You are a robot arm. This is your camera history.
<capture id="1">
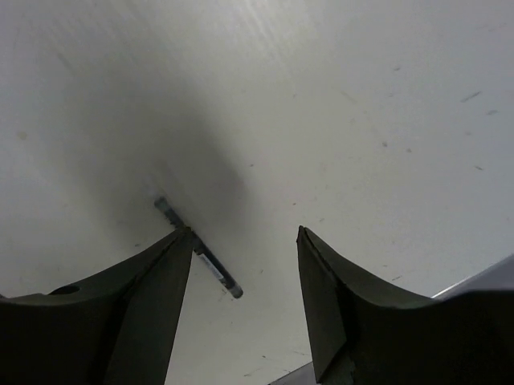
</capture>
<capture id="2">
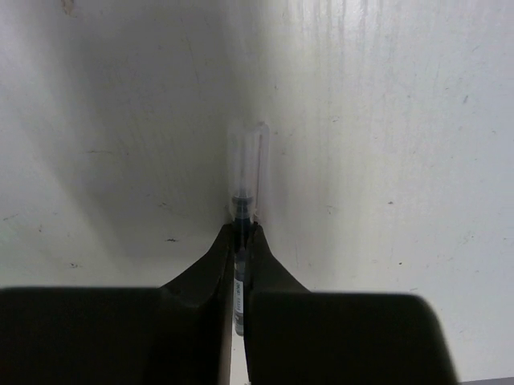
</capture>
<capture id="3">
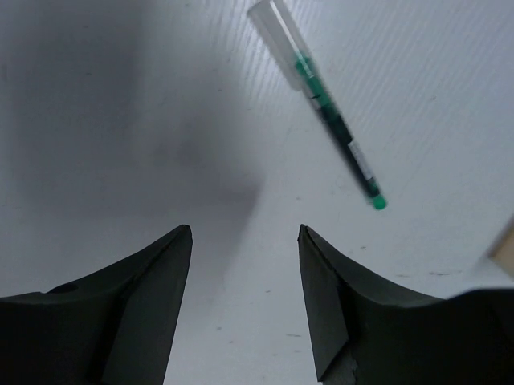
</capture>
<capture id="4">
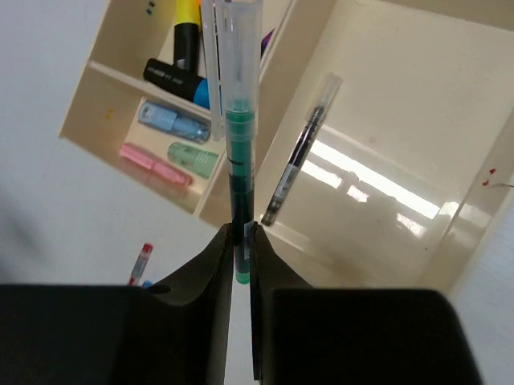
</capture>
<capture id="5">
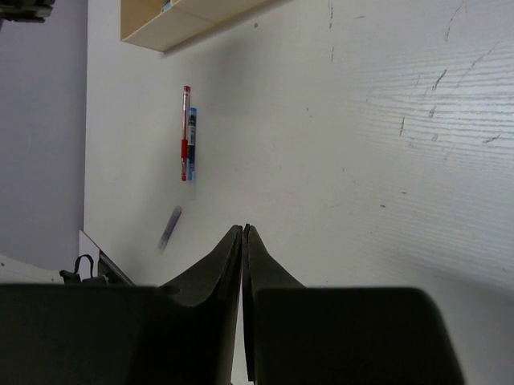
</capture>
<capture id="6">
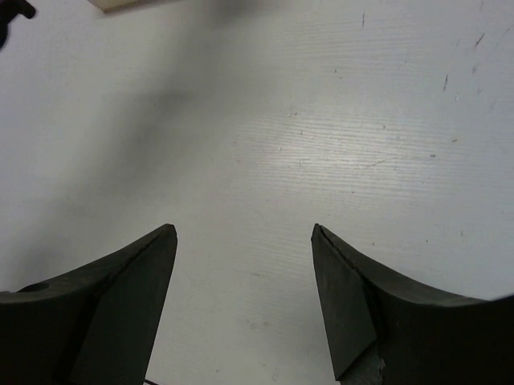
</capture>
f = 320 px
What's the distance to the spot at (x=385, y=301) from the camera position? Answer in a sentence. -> I'd say 6.9cm.
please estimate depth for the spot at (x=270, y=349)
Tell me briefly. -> 33.0cm or so.
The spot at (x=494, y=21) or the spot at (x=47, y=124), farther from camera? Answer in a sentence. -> The spot at (x=47, y=124) is further away.
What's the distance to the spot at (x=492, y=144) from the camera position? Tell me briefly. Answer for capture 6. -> Somewhere near 27.2cm.
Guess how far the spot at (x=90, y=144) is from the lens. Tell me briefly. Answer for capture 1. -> 19.2cm from the camera.
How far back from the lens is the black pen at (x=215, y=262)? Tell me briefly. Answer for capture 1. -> 24.9cm.
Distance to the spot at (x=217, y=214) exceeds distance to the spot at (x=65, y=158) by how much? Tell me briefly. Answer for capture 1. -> Roughly 3.8cm.
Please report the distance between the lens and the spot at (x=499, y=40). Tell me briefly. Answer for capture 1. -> Roughly 20.6cm from the viewpoint.
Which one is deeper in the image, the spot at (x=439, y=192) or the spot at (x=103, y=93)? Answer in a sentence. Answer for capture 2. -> The spot at (x=439, y=192) is farther.
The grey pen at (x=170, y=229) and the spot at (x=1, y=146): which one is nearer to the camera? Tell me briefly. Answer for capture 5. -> The grey pen at (x=170, y=229), it seems.
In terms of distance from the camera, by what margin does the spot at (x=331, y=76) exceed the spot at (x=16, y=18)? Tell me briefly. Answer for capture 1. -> Looks like 4.1cm.
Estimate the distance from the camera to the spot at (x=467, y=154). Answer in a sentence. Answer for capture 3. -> The spot at (x=467, y=154) sits about 20.6cm away.
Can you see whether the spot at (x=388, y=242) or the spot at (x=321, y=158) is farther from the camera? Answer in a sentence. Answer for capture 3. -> I'd go with the spot at (x=388, y=242).
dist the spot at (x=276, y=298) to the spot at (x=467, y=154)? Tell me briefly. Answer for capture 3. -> About 16.8cm apart.
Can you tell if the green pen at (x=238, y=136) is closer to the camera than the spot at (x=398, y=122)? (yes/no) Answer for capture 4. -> Yes.
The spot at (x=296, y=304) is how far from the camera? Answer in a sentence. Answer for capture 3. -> That's 25.1cm.
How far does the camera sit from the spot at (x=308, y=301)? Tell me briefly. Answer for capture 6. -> Roughly 32.0cm.
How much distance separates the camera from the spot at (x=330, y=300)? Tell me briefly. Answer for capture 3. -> Roughly 8.5cm from the viewpoint.
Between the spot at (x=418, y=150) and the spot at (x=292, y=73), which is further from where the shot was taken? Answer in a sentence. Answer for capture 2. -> The more distant is the spot at (x=418, y=150).
